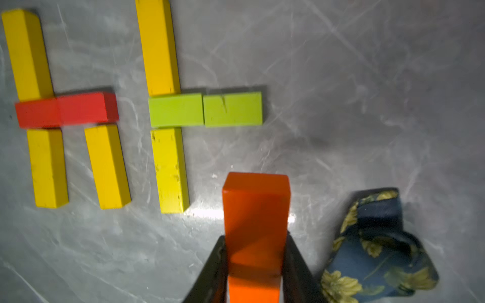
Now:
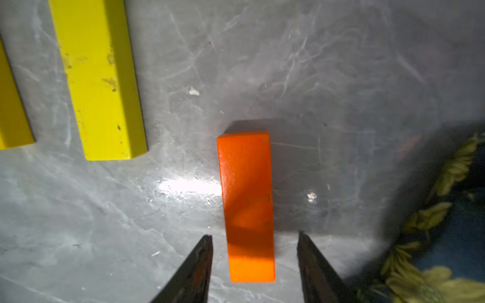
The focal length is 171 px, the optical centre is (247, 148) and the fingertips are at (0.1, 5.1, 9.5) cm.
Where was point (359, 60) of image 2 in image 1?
[297, 161]
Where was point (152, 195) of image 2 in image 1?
[191, 230]
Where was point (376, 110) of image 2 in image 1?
[309, 184]
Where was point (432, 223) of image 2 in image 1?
[337, 247]
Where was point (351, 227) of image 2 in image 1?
[304, 250]
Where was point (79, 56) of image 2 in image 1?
[163, 165]
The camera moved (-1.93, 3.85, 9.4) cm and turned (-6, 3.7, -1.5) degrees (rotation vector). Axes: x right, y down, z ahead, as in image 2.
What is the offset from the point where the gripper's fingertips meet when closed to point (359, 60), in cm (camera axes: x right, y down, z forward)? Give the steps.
Match in image 1: (297, 161)
Lens distortion: small, but non-square pixels can throw off triangulation
Depth ~ 9.2 cm
Right of the camera ~ 6.0 cm
Down from the camera ~ -4.4 cm
From the fingertips = (right, down, depth) - fingertips = (6.0, -4.4, 9.2) - (0.1, 5.1, 9.5) = (5.9, -9.5, -0.3) cm
Is that point where the fingertips would close? no
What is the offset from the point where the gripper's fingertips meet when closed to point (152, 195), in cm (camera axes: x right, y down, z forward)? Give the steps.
Match in image 1: (191, 230)
Lens distortion: small
Corrected for the turn = (191, 230) rotated by (6, -3.7, 1.5) degrees = (179, 209)
Shift in x = 179 - 152 = 27 px
Pixels from centre = 179 - 247 = -68 px
Depth = (focal length * move right - pixels from centre * move ahead) / shift = (171 * (-1.93) - (-68) * 9.4) / 27 = (-330.03 - (-639.2)) / 27 = 309.17 / 27 = 11.5 cm
Right of the camera ~ -6.5 cm
Down from the camera ~ 2.9 cm
From the fingertips = (right, down, depth) - fingertips = (-6.5, 2.9, 11.5) - (0.1, 5.1, 9.5) = (-6.6, -2.2, 2.0) cm
Is that point where the fingertips would close? no
